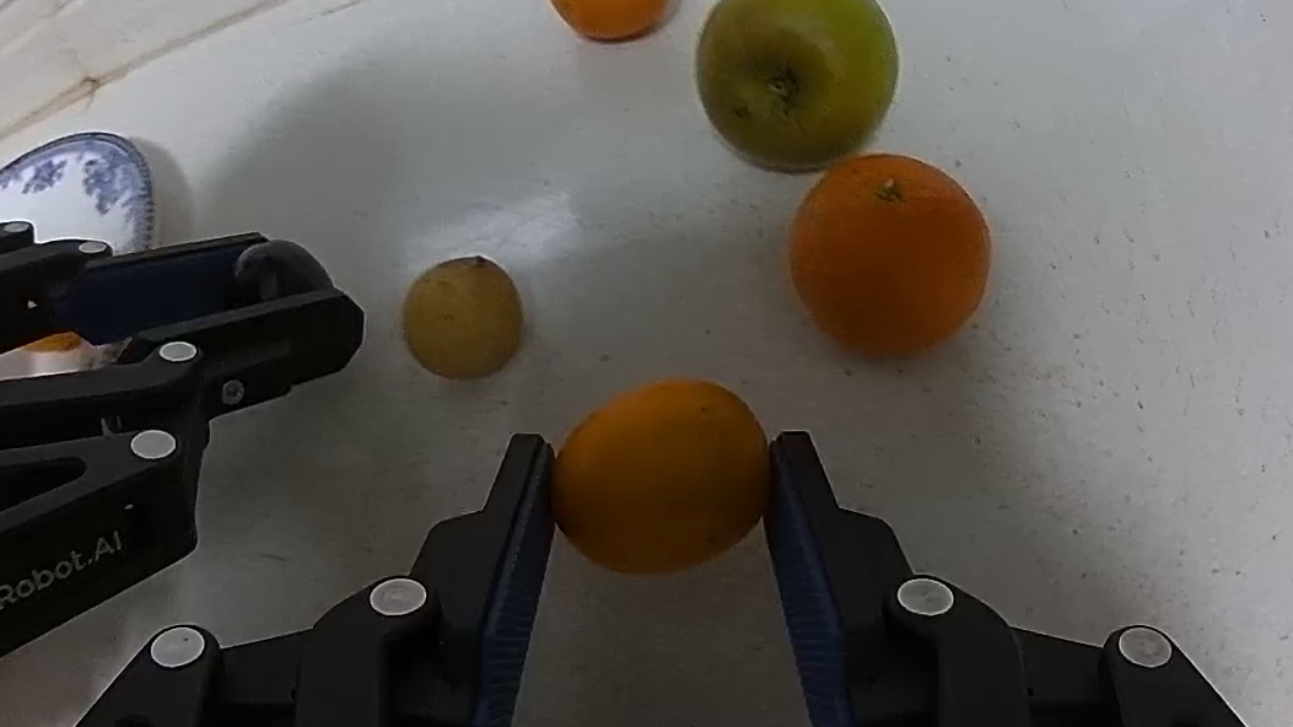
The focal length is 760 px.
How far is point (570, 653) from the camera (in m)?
0.124
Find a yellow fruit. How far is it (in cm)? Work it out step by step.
Pixel: (663, 478)
Opposite edges: (554, 477), (768, 477)
Size in the image = 768 − 554 = 214 px
True size ≈ 3.2 cm
Depth = focal length × true size ÷ size in the image = 760 × 3.2 ÷ 214 = 11.4 cm
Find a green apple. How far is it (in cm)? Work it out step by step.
Pixel: (793, 57)
Opposite edges: (696, 66), (896, 66)
Size in the image = 896 − 696 = 200 px
True size ≈ 4.6 cm
Depth = focal length × true size ÷ size in the image = 760 × 4.6 ÷ 200 = 17.5 cm
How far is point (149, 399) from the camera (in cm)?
9.6
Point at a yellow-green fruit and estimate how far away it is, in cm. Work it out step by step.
Pixel: (459, 312)
Opposite edges: (462, 258), (462, 378)
Size in the image = 378 − 258 = 120 px
True size ≈ 2.5 cm
Depth = focal length × true size ÷ size in the image = 760 × 2.5 ÷ 120 = 15.8 cm
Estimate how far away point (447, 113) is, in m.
0.227
